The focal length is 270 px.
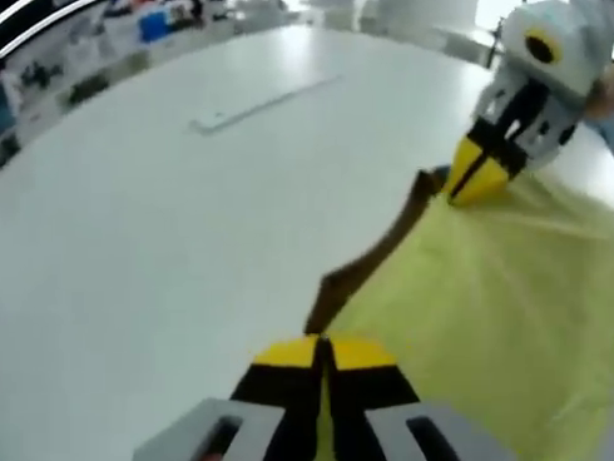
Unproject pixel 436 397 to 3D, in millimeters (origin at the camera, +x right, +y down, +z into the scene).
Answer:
(59, 78, 95)

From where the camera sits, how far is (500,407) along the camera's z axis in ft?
0.27

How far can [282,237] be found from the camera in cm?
17.1

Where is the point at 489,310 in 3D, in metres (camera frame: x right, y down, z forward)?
(0.103, 0.046, 0.121)

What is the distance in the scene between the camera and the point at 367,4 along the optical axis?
2751mm

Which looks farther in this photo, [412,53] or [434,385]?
[412,53]

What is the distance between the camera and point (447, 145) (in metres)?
0.24

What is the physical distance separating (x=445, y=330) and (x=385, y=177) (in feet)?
0.43

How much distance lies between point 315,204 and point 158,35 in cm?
230.4

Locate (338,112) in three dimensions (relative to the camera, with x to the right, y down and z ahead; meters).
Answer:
(0.036, -0.137, 0.286)

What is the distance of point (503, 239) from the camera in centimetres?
15.1

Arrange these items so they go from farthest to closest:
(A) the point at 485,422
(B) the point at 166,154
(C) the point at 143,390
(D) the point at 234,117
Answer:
1. (D) the point at 234,117
2. (B) the point at 166,154
3. (C) the point at 143,390
4. (A) the point at 485,422

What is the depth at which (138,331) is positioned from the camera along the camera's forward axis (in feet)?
0.42

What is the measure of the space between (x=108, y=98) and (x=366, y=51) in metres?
0.63

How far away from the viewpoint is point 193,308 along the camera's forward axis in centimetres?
13.9

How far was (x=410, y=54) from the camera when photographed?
1.721 feet

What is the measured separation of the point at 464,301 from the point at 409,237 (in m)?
0.05

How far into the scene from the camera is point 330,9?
2.47 metres

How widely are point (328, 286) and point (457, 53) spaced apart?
94.42 inches

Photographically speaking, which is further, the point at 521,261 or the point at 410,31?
the point at 410,31

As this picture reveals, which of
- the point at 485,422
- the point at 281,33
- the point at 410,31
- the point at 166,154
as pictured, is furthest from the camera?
the point at 410,31

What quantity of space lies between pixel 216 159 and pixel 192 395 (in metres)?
0.20
